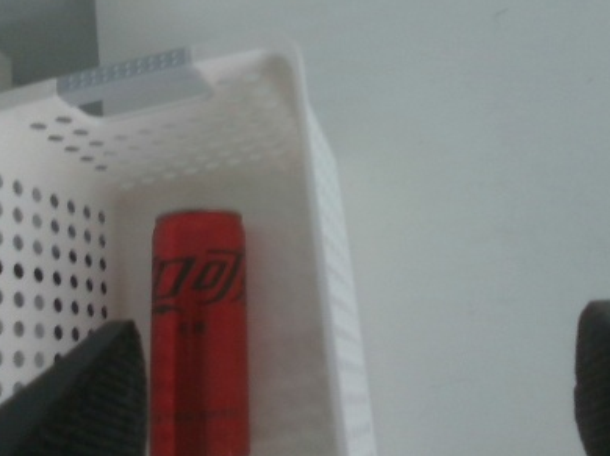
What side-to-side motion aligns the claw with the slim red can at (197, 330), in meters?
About 0.086 m to the left.

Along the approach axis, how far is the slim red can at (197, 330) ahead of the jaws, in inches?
9.4 in more.

